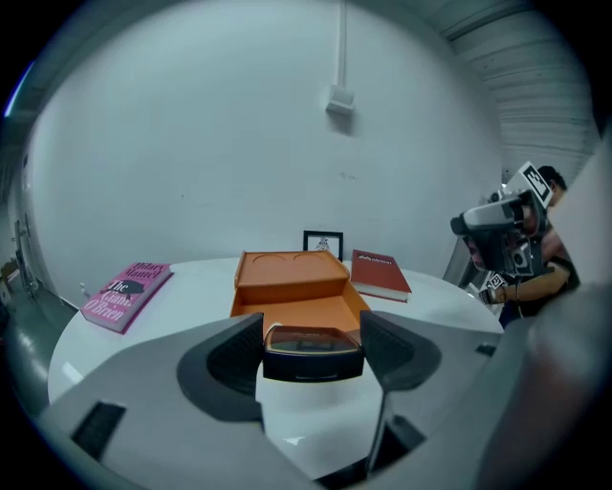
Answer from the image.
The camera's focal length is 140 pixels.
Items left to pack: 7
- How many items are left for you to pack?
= There are 7 items left to pack.
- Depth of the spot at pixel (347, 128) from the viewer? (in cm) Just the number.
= 42.7
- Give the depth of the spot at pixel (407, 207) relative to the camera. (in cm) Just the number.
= 57.9
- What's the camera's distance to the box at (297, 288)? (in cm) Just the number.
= 29.5
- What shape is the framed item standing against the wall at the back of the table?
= The framed item is rectangular.
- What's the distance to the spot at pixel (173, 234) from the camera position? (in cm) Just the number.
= 43.2
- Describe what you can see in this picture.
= A gripper holds a small dark object over a white table with an open orange box, a pink book, a red book and a small black frame, while a person holding another device is at the right.
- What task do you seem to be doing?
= Putting a small dark object into the open box.
